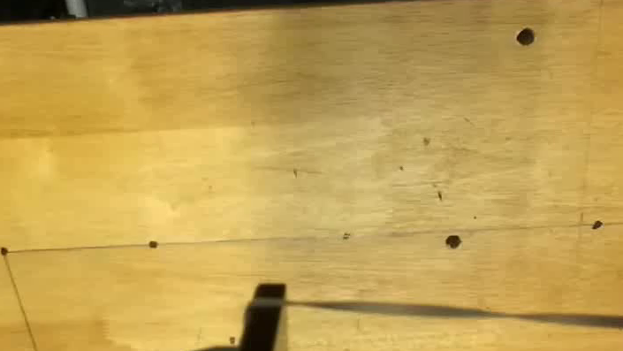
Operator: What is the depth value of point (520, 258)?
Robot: Close to 0.413 meters.
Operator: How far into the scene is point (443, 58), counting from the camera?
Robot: That's 0.375 meters.
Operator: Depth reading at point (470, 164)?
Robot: Roughly 0.395 meters.
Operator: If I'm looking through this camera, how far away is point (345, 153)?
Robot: About 0.399 meters from the camera.
